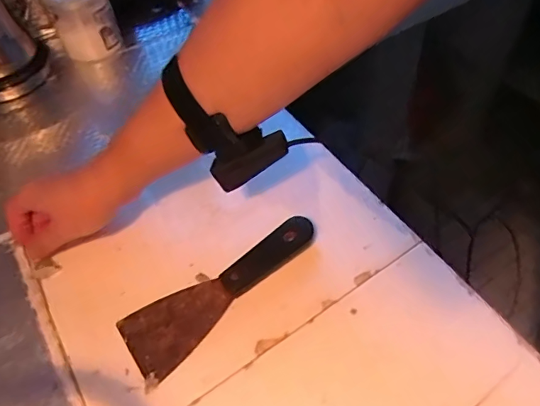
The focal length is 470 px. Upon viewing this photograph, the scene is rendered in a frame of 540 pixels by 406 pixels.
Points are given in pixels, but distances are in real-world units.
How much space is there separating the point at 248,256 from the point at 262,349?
86 mm

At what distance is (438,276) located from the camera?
0.440 metres

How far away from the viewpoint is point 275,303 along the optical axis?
438 millimetres

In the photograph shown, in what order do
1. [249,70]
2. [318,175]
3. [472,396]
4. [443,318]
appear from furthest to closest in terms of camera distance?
[318,175] > [443,318] > [472,396] > [249,70]

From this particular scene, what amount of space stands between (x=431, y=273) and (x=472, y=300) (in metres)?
0.043

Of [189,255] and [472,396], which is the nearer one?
[472,396]

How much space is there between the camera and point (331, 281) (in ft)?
1.465

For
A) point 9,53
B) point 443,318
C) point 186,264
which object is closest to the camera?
point 443,318

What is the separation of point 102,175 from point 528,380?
386 millimetres

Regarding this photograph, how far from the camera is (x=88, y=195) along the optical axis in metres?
0.396

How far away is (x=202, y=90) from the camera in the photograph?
34.7 cm

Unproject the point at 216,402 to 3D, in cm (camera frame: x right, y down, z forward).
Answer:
(-4.3, 16.1, 39.3)

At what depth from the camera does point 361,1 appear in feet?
0.922

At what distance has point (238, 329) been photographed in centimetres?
42.5

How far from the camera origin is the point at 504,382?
37.9cm

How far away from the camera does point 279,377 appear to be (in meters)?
0.401

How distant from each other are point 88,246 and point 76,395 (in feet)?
0.466

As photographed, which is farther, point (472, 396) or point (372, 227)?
point (372, 227)

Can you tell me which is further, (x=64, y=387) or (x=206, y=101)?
(x=64, y=387)

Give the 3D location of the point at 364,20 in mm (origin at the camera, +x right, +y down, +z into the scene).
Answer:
(61, -118, 293)

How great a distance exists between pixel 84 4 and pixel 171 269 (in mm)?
393

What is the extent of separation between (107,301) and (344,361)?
0.733ft

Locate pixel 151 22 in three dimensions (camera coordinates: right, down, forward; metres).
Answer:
(-0.190, -0.291, 0.751)
